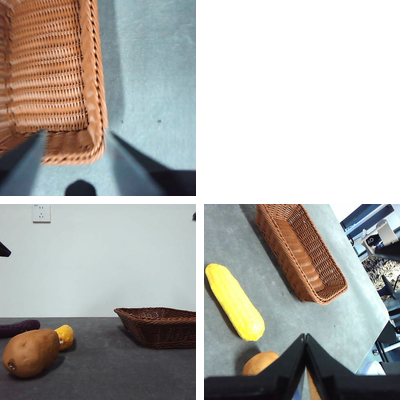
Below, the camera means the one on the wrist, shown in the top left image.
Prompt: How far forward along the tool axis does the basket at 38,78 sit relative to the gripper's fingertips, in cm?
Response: 18.0 cm

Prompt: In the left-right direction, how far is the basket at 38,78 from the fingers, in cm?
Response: Left: 6.5 cm

